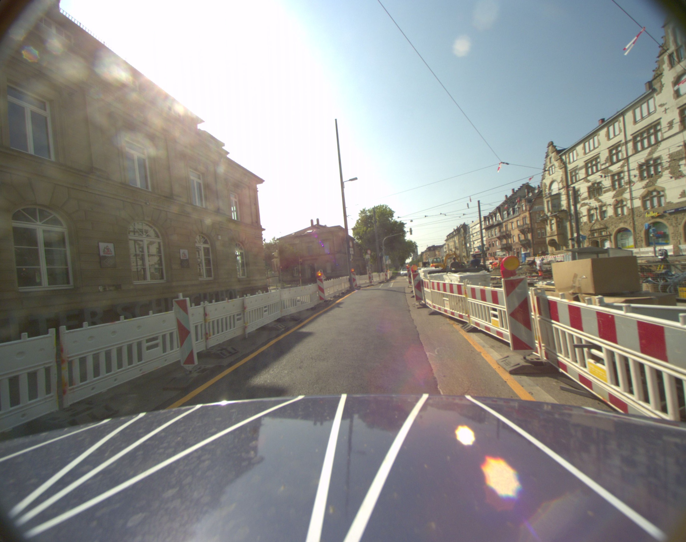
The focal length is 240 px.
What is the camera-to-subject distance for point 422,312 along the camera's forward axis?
8.41 metres

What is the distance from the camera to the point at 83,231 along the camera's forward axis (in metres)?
8.78

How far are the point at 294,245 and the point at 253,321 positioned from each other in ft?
146

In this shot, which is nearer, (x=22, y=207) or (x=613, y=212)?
(x=22, y=207)

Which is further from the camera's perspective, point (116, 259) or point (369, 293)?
point (369, 293)

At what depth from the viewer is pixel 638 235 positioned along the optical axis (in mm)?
30134

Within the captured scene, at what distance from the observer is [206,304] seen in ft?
43.7

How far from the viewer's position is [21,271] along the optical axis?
7464mm

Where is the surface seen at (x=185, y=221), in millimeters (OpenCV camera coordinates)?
(-8617, -2834, 13056)

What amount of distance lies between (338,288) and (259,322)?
28.8 feet

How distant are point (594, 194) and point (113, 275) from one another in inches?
2181

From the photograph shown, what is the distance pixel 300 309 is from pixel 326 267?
39.3 metres

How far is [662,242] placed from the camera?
28.3 metres

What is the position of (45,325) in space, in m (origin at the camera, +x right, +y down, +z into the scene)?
(-9.27, 1.59, 7.47)

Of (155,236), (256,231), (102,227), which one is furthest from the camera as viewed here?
(256,231)

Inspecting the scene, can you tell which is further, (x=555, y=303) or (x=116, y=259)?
(x=116, y=259)

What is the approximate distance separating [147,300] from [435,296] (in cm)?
1208

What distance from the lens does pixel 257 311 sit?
6.78m

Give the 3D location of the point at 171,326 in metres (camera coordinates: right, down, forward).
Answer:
(-2.60, 0.79, 3.61)

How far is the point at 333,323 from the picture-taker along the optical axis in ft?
24.1

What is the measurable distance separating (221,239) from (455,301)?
14746mm

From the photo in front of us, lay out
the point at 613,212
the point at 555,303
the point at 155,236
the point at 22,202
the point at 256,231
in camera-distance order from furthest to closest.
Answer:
the point at 613,212 > the point at 256,231 > the point at 155,236 > the point at 22,202 > the point at 555,303

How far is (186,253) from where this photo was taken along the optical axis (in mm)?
12870
